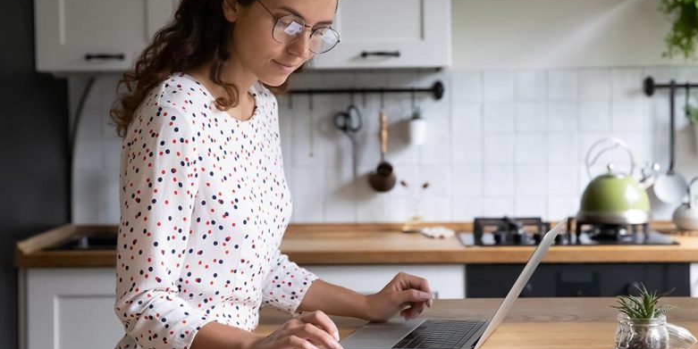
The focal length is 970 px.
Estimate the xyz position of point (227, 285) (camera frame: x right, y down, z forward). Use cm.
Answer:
(-20, 18, 160)

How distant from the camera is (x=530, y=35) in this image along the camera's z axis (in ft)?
11.9

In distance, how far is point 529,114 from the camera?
3662mm

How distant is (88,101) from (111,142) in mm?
180

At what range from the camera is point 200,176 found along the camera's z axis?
153cm

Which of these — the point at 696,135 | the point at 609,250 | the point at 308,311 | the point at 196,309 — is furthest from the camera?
the point at 696,135

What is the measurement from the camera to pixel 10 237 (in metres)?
3.14

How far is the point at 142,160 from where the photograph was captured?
1.47 meters

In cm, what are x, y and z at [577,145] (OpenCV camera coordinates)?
(87, -11, 365)

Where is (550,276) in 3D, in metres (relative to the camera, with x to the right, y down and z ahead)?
(0.64, 0.32, 3.06)

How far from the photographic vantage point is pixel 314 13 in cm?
160

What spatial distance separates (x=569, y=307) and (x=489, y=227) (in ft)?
5.42

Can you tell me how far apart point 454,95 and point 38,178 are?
155 cm

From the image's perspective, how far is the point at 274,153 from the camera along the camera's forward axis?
74.1 inches

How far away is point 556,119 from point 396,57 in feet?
2.48

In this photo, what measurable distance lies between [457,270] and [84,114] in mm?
1603

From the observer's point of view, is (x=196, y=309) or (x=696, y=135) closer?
(x=196, y=309)

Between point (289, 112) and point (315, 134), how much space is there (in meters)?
0.13

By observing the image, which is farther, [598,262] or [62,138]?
[62,138]

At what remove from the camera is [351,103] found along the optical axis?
146 inches

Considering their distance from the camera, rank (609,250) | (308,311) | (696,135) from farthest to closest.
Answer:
(696,135) > (609,250) > (308,311)

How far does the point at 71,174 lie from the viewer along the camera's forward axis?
373 centimetres

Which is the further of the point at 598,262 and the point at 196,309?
the point at 598,262
